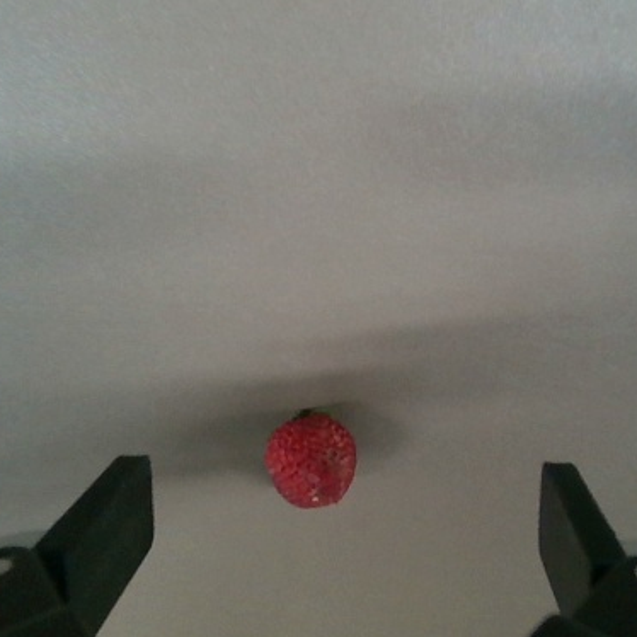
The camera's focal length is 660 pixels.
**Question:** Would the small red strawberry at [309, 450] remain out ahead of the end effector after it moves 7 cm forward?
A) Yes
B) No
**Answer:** B

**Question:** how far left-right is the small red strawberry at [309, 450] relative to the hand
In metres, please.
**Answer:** Left by 0.015 m.

